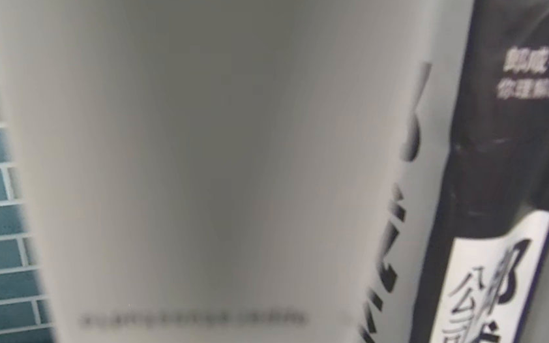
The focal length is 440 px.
Report the depth difference of point (526,339) with respect to point (525,160).
A: 5 cm
B: 3 cm
B

I'm trying to tell which is farther from the camera, point (528,222) or point (476,105).
A: point (528,222)
B: point (476,105)
A

Distance from point (476,105) to point (525,160)? Report lengths in cm. A rough figure will do.
2 cm.

Has point (491,210) got more than 5 cm of space between it and the camera?
A: Yes
B: No
A

Looking at this photo, what's the depth of point (454,0)?
A: 10 cm
B: 21 cm
A

